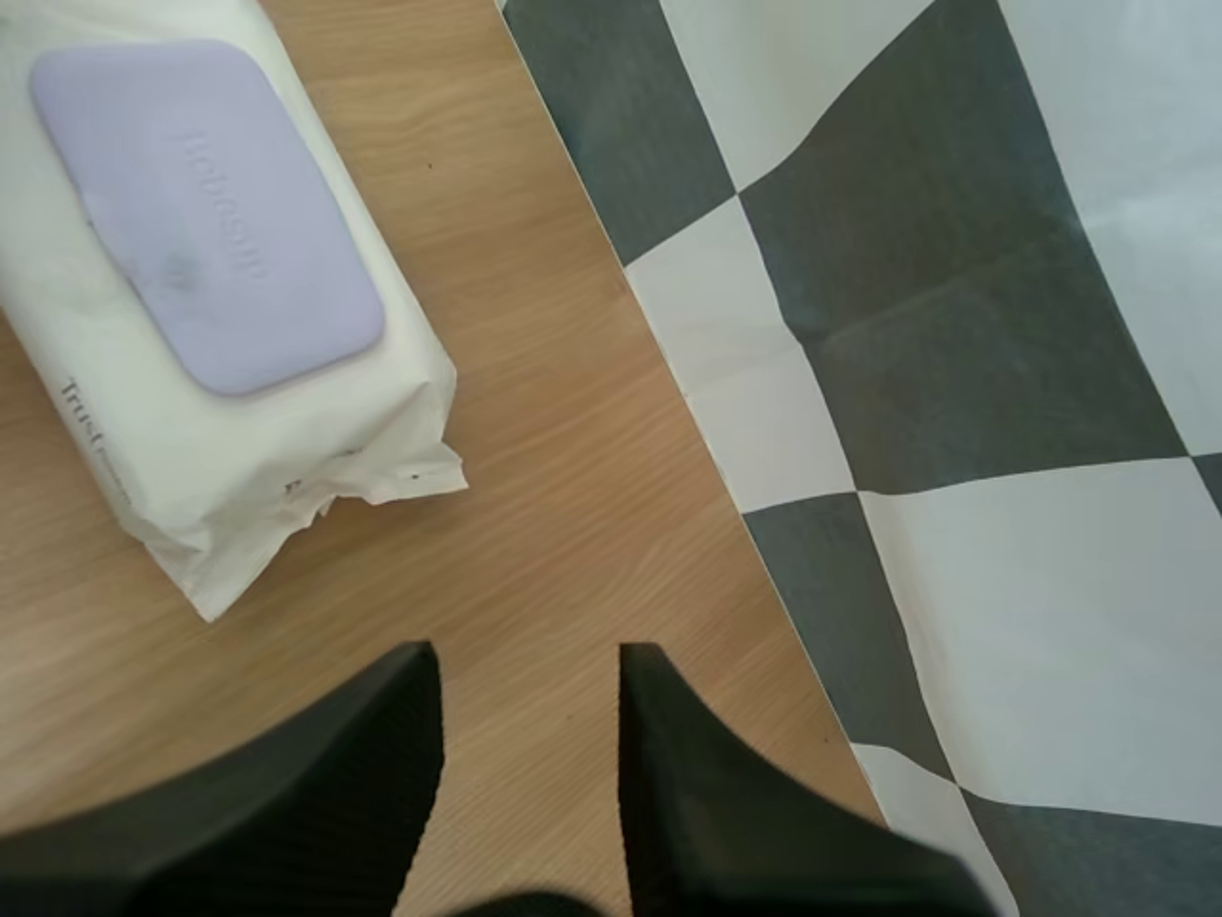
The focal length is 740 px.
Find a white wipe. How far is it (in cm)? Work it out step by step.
Pixel: (210, 476)
Edge pixels: (27, 352), (349, 181)
Size in the image = sqrt((349 - 27)**2 + (352 - 181)**2) = 365 px
True size ~ 11.1 cm
Depth = focal length * true size / size in the image = 740 * 11.1 / 365 = 22.5 cm
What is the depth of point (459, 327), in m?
0.353
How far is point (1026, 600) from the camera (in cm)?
29.5
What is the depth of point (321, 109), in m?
0.334
